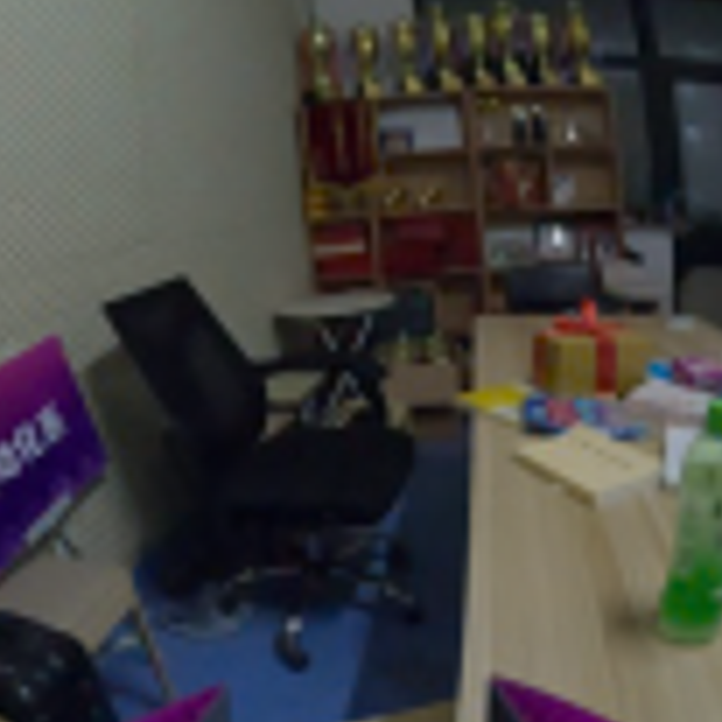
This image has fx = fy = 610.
- How much distance separates the camera from the spot at [683, 115]?
- 10.6 ft.
- does the long wooden table at pixel [557, 620] sit closer to the lens than the green plastic bottle at pixel [704, 536] does
- No.
- Tell me how far it is between the spot at [557, 508] and the purple panel at pixel [3, 459].
- 3.9 ft.
- Which is the far one, the purple panel at pixel [3, 459] or the spot at [557, 508]?
- The purple panel at pixel [3, 459].
- what's the gap in depth from the spot at [683, 508] to the spot at [10, 80]
- 2.7 ft.
- Depth of the spot at [38, 438] from the viewer?
- 4.5 ft.
